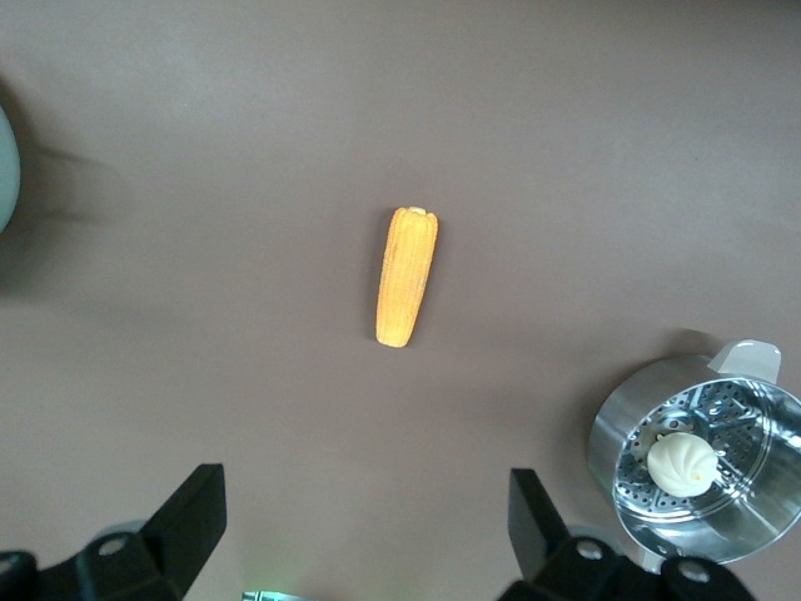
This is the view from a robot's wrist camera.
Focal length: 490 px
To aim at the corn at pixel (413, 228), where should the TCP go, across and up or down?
1.0 inches right, then 3.8 inches up.

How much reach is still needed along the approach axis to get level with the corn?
Approx. 14.0 inches.

